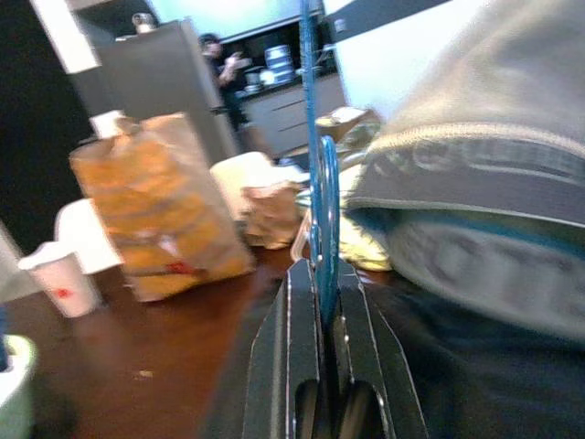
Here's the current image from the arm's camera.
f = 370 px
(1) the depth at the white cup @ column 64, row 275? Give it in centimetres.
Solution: 67.5 cm.
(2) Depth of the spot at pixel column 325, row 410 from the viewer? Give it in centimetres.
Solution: 6.8 cm.
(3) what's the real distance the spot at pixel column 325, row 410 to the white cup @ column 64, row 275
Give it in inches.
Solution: 29.1 in.
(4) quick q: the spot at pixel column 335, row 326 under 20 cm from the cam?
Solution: Yes.
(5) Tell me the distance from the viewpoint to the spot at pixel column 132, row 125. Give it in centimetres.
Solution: 64.7 cm.
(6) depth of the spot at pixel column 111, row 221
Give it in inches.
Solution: 22.0 in.
